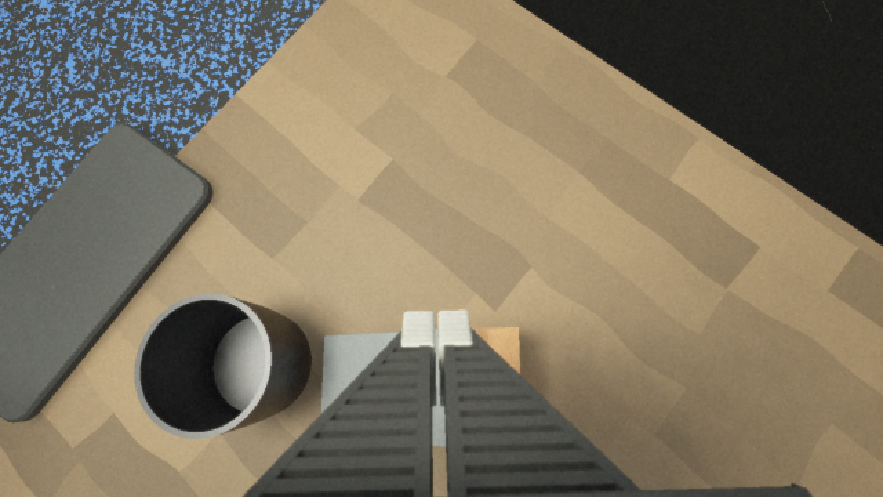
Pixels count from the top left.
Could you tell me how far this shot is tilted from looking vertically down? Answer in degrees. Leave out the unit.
13
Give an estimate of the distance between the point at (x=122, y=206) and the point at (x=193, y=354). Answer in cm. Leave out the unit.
9.7
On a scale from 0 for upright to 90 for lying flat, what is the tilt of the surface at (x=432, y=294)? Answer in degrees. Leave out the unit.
90
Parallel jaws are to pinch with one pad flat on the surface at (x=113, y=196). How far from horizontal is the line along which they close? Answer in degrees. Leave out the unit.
90
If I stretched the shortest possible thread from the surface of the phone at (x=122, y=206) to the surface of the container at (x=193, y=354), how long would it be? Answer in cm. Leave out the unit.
5.2
